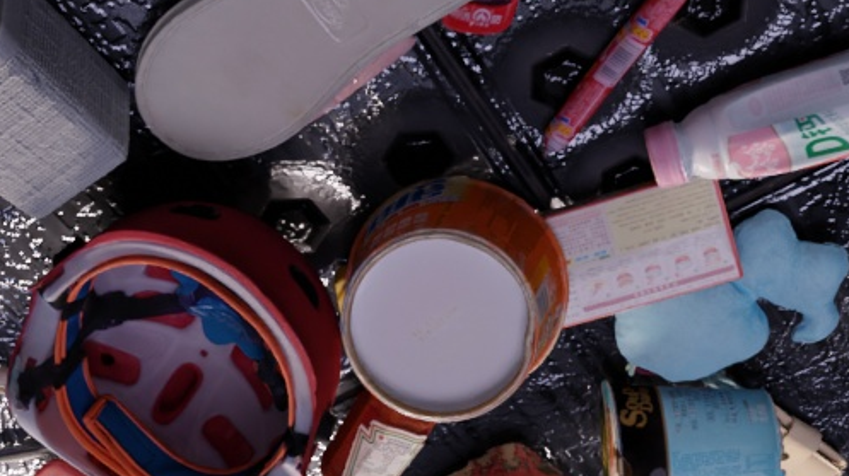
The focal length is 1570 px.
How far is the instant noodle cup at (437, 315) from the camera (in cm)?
99.0
